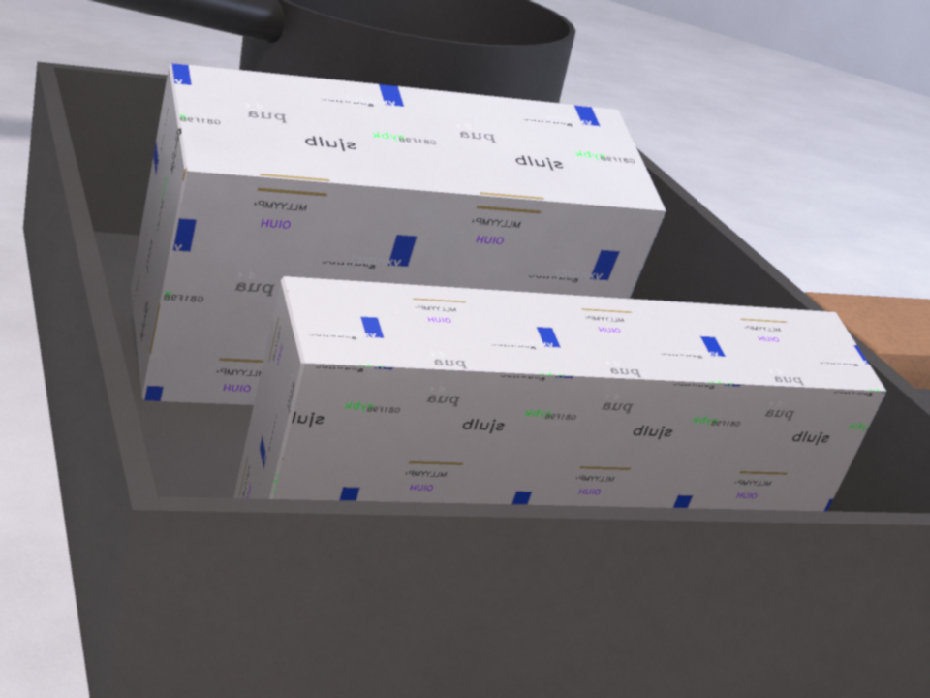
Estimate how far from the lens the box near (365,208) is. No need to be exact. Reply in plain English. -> The camera is 57 cm from the box near (365,208).
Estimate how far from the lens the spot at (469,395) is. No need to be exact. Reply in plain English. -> The camera is 46 cm from the spot at (469,395).
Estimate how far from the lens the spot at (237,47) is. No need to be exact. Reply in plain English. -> The camera is 111 cm from the spot at (237,47).
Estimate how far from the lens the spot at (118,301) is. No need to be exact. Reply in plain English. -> The camera is 68 cm from the spot at (118,301).
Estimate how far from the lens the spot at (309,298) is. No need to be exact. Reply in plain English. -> The camera is 47 cm from the spot at (309,298).
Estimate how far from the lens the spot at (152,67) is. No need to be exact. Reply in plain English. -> The camera is 103 cm from the spot at (152,67).
